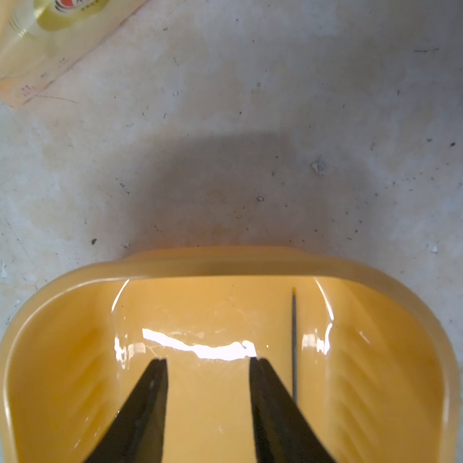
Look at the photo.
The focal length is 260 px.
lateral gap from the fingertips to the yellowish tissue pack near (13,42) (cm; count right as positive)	-7.6
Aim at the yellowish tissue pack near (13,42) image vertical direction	up
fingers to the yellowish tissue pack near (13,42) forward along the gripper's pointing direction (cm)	6.1
